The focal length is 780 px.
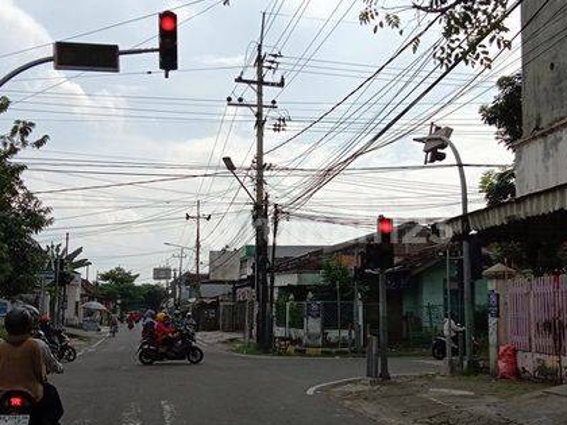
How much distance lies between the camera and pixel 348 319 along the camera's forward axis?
3034cm

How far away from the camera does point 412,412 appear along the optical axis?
481 inches

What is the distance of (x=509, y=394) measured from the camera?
44.1 ft

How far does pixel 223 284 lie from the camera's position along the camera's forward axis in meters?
69.2

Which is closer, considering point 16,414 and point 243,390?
point 16,414

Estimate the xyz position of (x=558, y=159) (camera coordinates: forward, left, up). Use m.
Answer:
(15.47, -5.52, 1.06)

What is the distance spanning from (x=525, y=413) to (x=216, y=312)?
54.6 m

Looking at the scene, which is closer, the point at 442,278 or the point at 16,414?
the point at 16,414

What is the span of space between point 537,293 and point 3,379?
11.7 metres

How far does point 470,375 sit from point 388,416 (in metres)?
5.90

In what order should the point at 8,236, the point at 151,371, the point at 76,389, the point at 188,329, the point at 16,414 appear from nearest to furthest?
the point at 16,414 < the point at 76,389 < the point at 151,371 < the point at 188,329 < the point at 8,236

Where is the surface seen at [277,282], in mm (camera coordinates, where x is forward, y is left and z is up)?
(39542, 295, -3554)

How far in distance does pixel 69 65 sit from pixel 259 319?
63.4 ft

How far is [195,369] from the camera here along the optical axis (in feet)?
67.9

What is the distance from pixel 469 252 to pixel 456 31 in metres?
10.2

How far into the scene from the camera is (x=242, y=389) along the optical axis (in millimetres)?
15314

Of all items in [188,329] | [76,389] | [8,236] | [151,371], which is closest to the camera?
[76,389]

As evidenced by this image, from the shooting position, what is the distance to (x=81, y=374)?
63.4 ft

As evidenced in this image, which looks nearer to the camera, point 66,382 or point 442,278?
point 66,382

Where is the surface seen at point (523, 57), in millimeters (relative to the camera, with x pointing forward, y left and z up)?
(16816, -5210, 3375)

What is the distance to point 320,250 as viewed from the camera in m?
42.0

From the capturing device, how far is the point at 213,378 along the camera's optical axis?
1776 cm

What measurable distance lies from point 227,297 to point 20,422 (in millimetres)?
52187
